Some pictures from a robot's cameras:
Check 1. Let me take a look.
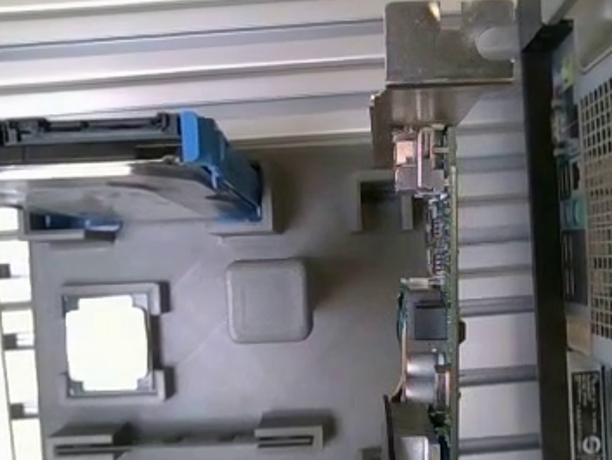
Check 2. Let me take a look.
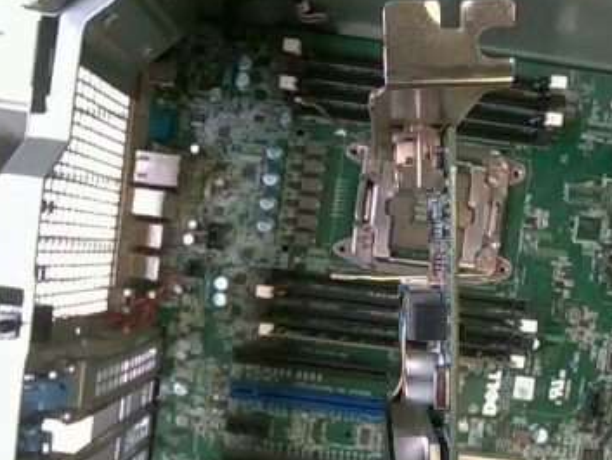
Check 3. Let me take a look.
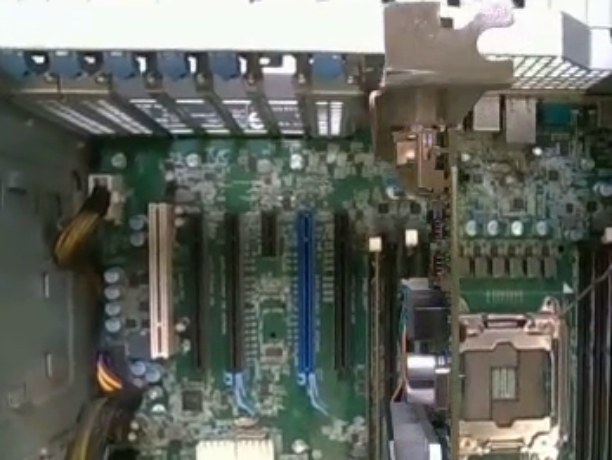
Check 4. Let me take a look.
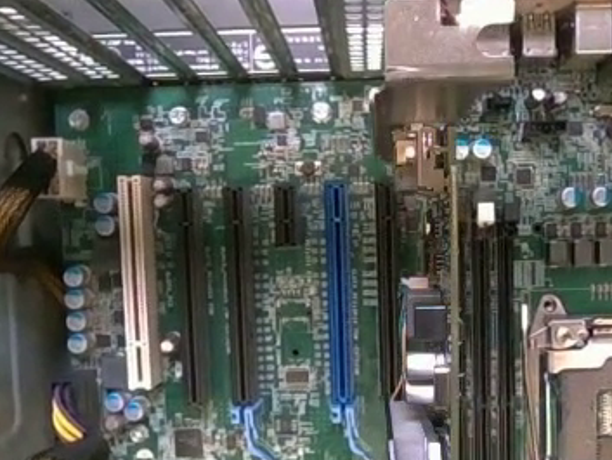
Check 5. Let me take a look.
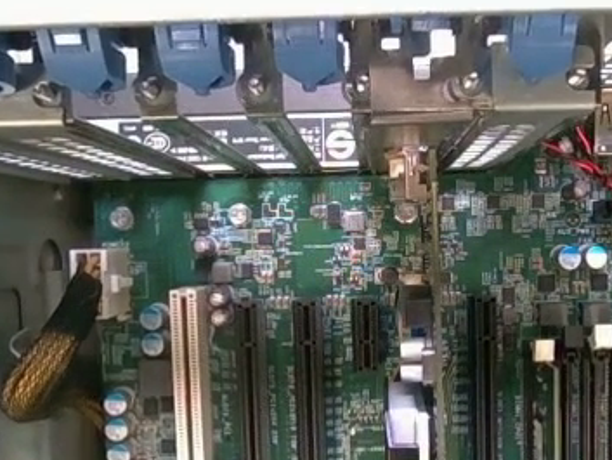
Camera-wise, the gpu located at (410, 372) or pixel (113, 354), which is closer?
gpu located at (410, 372)
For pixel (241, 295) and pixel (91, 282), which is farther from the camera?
pixel (241, 295)
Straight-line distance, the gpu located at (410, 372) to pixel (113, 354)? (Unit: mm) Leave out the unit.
115
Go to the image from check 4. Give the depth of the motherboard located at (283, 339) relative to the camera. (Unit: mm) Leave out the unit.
285
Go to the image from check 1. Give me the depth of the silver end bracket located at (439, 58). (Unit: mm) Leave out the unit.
148
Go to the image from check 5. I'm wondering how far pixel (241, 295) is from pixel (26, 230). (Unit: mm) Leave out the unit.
71
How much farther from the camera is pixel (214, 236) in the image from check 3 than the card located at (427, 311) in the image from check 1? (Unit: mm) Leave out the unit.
223
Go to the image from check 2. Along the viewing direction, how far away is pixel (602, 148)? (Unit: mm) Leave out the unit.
380
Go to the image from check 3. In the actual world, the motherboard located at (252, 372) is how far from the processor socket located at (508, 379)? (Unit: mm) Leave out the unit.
149
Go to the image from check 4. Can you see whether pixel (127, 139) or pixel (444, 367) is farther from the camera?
pixel (127, 139)
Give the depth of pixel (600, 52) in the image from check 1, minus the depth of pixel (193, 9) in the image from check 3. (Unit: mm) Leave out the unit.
38
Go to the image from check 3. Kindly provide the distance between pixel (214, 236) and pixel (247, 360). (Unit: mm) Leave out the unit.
73
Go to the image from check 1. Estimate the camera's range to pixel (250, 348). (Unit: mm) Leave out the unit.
378
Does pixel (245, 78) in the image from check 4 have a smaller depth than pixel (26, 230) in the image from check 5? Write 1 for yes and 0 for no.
0
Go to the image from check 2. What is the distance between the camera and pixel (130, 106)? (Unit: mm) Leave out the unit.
368
